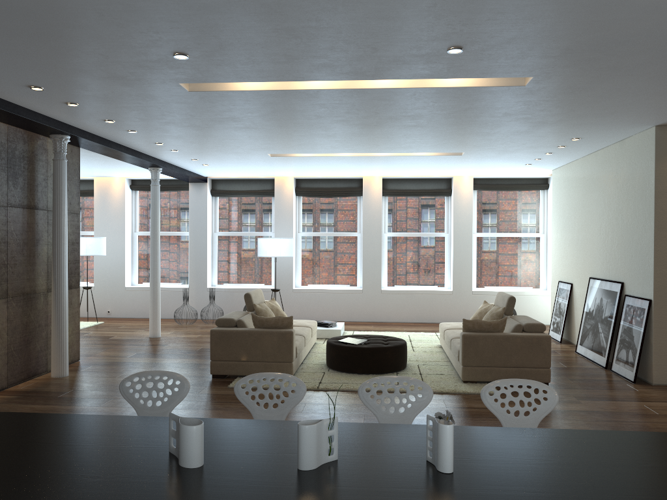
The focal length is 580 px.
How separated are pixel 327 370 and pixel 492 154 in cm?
419

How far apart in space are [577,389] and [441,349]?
258cm

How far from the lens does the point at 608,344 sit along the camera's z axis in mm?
7580

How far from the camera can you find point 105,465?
2277mm

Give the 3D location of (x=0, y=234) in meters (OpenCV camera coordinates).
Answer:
(-3.59, -0.17, 6.23)

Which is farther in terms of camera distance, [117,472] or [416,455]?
[416,455]

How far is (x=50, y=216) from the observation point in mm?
7156

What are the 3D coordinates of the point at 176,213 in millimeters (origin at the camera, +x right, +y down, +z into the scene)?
(-3425, -790, 12629)

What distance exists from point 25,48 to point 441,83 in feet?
10.8

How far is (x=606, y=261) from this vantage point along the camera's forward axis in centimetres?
808

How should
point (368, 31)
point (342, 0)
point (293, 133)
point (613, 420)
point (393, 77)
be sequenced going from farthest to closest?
point (293, 133), point (613, 420), point (393, 77), point (368, 31), point (342, 0)

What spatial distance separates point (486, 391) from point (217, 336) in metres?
4.22

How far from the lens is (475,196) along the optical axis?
39.7 feet

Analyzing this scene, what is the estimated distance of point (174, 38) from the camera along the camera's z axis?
3.90 meters

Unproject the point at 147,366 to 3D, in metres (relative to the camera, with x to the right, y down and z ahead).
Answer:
(-2.43, 1.52, 7.56)

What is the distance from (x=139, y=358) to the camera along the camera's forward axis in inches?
318

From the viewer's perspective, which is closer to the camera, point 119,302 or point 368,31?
point 368,31

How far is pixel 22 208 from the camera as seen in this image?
6608 mm

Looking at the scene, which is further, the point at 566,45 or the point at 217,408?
the point at 217,408

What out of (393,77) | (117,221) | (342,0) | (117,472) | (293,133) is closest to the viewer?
(117,472)

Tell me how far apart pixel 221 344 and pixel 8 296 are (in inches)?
93.6

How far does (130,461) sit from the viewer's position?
7.63 ft

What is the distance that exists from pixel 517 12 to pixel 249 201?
9.53 m
